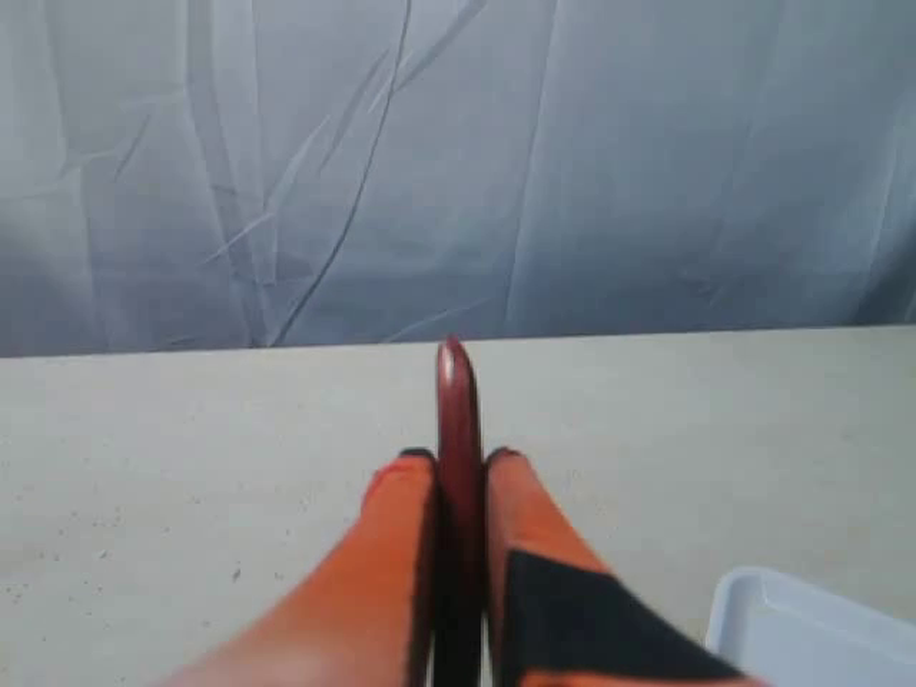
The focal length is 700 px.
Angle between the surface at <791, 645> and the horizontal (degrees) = 1
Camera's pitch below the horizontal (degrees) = 26
